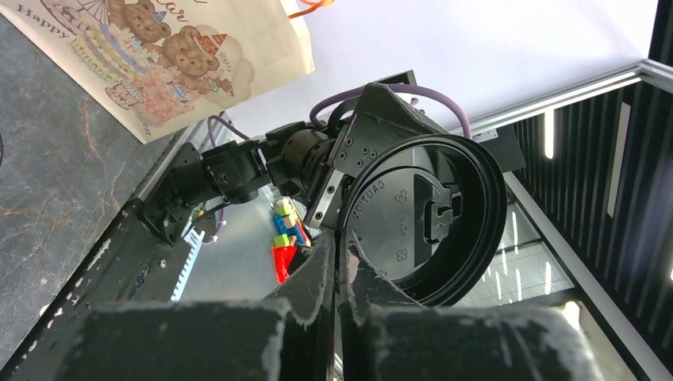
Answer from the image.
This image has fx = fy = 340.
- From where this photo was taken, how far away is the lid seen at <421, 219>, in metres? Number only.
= 0.173
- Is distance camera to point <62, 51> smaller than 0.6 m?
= Yes
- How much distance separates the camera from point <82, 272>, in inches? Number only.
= 13.8
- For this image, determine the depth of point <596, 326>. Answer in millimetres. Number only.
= 3525
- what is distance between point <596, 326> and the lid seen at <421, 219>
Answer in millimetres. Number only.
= 4466
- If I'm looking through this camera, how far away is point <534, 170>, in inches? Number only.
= 166.6
